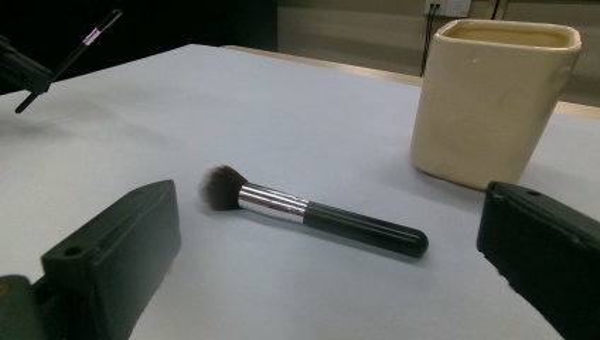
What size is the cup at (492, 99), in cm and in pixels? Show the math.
Physical size ≈ 13.0 cm
Opposite edges: (473, 186), (511, 21)
Size in pixels = √((511 − 473)² + (186 − 21)²) = 169 px
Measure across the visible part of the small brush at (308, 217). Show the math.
Physical size ≈ 15.5 cm
Opposite edges: (204, 182), (421, 255)
Size in pixels = √((421 − 204)² + (255 − 182)²) = 229 px
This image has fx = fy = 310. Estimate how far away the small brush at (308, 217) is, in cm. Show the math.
Distance from the camera = focal length × physical size ÷ size in pixels = 310 × 15.5 ÷ 229 = 21.0 cm
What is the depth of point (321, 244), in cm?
20.2
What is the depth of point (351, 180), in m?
0.26
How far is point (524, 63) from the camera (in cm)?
17.9
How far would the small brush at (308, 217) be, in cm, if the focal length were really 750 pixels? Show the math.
Distance from the camera = focal length × physical size ÷ size in pixels = 750 × 15.5 ÷ 229 = 50.8 cm
